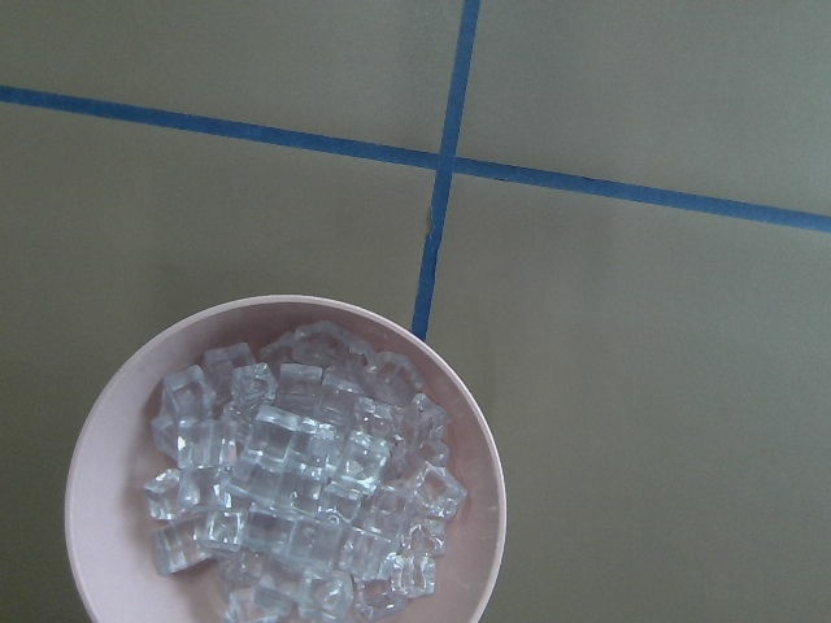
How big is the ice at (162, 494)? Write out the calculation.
Real span ≈ 2.4 cm
Edge pixels: (162, 473), (163, 518)
Span in the image = √((163 − 162)² + (518 − 473)²) = 45 px
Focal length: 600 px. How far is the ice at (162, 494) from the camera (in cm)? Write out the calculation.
Distance = focal length × real span ÷ span in the image = 600 × 2.4 ÷ 45 = 32.0 cm
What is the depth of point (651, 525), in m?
0.373
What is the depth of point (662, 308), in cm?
37.5
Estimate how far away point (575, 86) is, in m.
0.376
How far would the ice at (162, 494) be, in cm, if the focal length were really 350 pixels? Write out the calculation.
Distance = focal length × real span ÷ span in the image = 350 × 2.4 ÷ 45 = 18.7 cm
